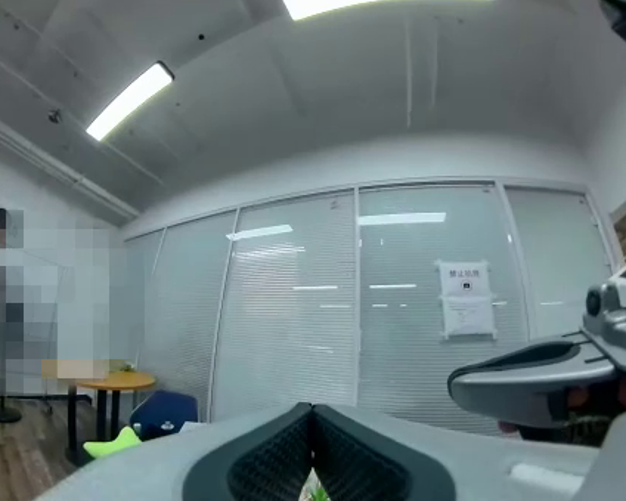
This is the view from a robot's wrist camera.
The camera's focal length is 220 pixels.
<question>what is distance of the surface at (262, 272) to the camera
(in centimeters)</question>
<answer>I'd estimate 172.7cm.</answer>
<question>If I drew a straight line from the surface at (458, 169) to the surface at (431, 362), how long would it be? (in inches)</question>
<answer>It comes to 58.5in.</answer>
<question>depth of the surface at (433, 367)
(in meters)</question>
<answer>Maybe 1.094m.</answer>
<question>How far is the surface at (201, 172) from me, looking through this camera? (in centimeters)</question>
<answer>Around 265.1cm.</answer>
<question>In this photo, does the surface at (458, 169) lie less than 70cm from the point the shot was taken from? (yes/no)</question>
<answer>No</answer>
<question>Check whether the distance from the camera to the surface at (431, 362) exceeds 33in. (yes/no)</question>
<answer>Yes</answer>
